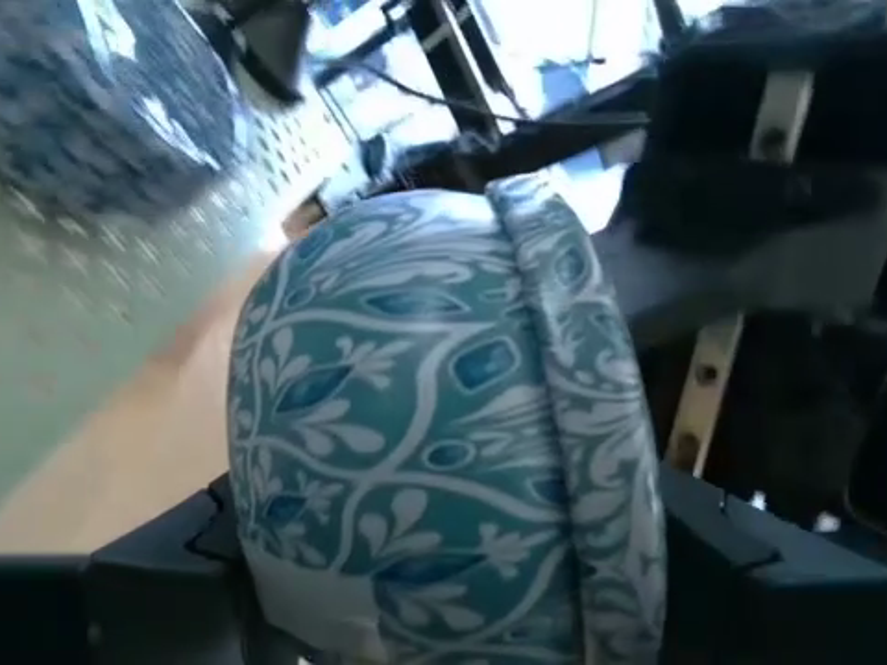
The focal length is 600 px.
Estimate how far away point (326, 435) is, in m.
0.062
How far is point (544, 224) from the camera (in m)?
0.067
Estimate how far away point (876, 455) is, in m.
0.164
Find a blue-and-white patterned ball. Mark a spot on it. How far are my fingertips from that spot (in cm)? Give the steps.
Where the fingertips would meet: pixel (443, 443), depth: about 11.0 cm
Blue-and-white patterned ball: pixel (446, 459), depth: about 5.8 cm
Ahead = object depth - fingertip depth = 5.8 - 11.0 = -5.2 cm
Right of the fingertips: about -0.4 cm
Down from the fingertips: about -0.7 cm
Distance = sqrt(ahead^2 + right^2 + down^2) = sqrt((-5.2)^2 + (-0.4)^2 + (-0.7)^2) = 5.3 cm
